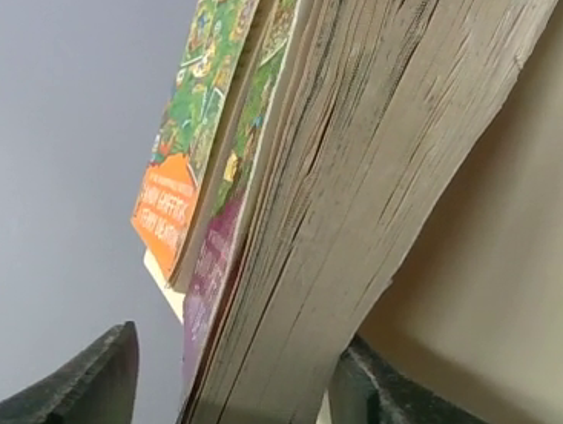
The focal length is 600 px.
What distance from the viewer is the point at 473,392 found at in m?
0.13

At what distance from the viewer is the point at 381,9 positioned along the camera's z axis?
112 millimetres

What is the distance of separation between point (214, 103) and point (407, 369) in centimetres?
15.8

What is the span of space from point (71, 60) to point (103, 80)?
0.125 ft

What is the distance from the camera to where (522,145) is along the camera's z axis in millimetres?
142

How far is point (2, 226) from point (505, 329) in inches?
24.96

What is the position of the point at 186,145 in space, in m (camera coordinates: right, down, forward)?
(-0.047, -0.033, 0.298)

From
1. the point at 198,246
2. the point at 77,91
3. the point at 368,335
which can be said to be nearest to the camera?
the point at 368,335

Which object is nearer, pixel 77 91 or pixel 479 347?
pixel 479 347

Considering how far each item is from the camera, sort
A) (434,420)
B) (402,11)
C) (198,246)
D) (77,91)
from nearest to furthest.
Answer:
(434,420) < (402,11) < (198,246) < (77,91)

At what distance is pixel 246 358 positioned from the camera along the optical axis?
0.414 ft

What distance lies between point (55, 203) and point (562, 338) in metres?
0.63

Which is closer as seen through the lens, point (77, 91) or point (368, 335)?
point (368, 335)

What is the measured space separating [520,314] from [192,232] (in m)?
0.15

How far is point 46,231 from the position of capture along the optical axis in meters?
0.67

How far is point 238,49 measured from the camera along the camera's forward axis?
0.26 meters

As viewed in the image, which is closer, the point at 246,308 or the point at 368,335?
the point at 246,308

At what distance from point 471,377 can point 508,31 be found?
0.07 meters

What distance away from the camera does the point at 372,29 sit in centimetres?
11.3

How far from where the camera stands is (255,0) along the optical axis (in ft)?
0.82

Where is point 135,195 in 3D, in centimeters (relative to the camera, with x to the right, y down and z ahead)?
(-17.0, -1.8, 69.8)

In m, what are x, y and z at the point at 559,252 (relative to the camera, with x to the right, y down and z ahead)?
(0.057, 0.008, 0.125)

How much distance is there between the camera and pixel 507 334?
13.0 centimetres
